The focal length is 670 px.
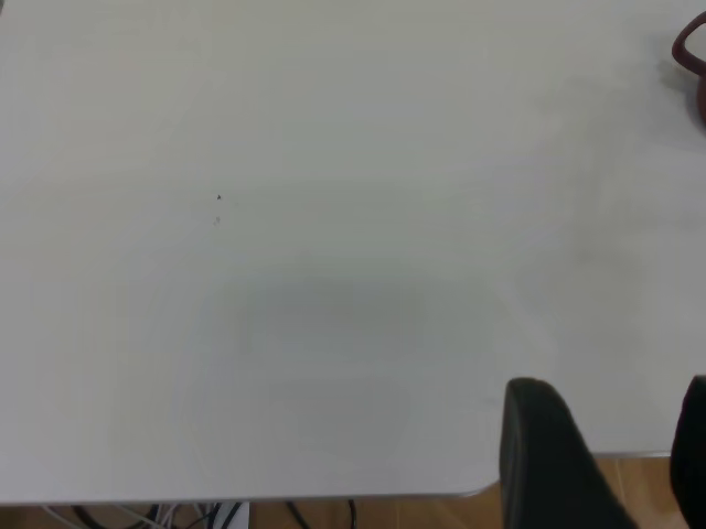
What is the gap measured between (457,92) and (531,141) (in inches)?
3.13

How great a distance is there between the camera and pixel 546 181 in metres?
0.55

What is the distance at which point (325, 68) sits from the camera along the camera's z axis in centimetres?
60.6

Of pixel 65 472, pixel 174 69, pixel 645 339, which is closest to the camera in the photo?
pixel 65 472

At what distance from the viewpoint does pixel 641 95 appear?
0.59 m

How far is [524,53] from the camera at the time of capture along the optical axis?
615mm

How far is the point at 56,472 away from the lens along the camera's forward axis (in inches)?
17.74

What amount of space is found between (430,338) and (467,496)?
0.11 meters

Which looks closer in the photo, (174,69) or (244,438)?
(244,438)

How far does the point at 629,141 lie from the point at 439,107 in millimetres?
161

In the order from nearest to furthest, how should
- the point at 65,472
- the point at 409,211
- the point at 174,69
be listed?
the point at 65,472, the point at 409,211, the point at 174,69

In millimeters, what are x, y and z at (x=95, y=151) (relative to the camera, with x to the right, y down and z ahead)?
(-219, -100, 563)

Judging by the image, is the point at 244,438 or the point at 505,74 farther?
the point at 505,74

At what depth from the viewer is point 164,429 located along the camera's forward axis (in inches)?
18.24

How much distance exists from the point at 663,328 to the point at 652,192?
4.69 inches

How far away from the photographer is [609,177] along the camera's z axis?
0.56 metres

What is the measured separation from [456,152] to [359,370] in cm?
20.7

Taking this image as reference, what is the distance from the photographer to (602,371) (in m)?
0.48

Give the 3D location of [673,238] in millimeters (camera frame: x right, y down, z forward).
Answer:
(244, -27, 532)

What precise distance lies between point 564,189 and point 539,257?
68 millimetres

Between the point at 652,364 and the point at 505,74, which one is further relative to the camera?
the point at 505,74

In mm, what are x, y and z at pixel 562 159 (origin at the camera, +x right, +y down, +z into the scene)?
(167, -94, 564)

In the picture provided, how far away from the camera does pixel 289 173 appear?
556mm
